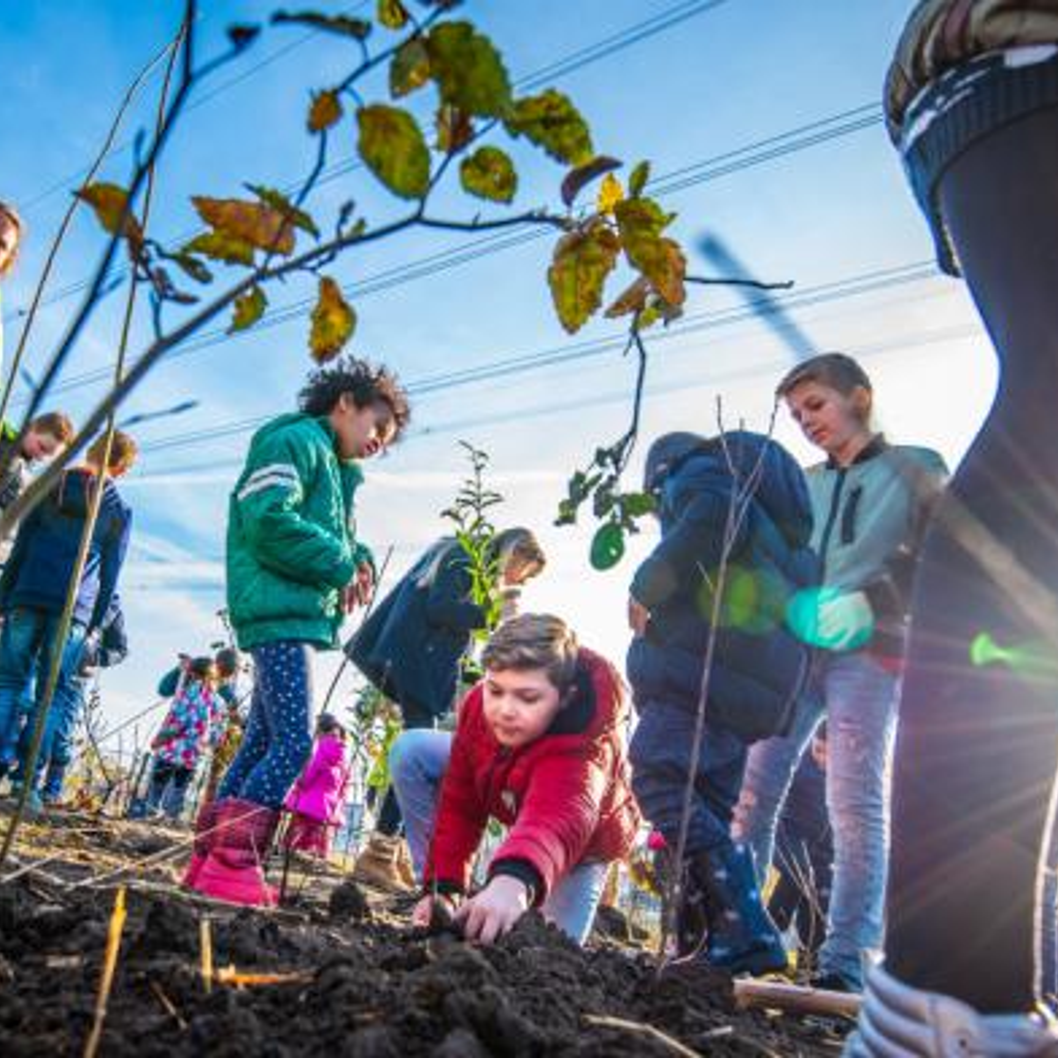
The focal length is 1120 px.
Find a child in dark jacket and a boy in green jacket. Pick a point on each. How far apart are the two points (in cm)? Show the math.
Child in dark jacket: at (719, 667), depth ≈ 233.6 cm
Boy in green jacket: at (290, 600), depth ≈ 269.5 cm
Difference across the image ≈ 94.1 cm
Depth difference = 269.5 − 233.6 = 35.9 cm
Total distance = √(difference across the image² + depth difference²) = √(94.1² + 35.9²) = 100.7 cm
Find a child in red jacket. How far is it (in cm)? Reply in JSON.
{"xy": [524, 784], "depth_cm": 226.7}
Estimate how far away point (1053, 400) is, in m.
1.055
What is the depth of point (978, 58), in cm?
115.0
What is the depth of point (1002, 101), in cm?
111.8
